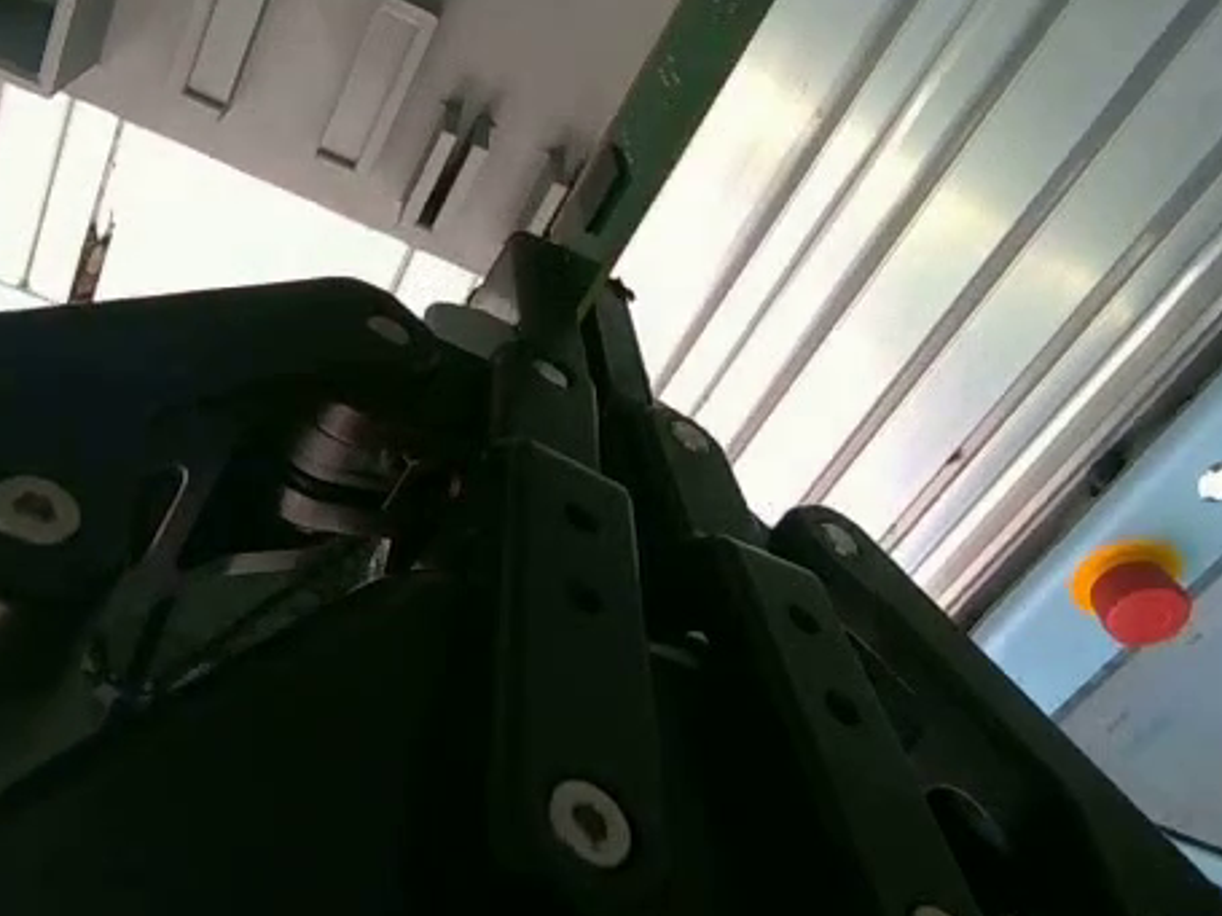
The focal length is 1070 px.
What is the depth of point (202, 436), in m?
0.097
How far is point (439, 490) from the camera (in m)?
0.121
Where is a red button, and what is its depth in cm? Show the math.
Pixel: (1142, 608)
Edges: (1117, 567), (1166, 641)
Apparent size = √((1166 − 1117)² + (641 − 567)²) = 89 px
True size ≈ 3.0 cm
Depth = focal length × true size ÷ apparent size = 1070 × 3.0 ÷ 89 = 36.1 cm
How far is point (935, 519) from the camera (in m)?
0.412
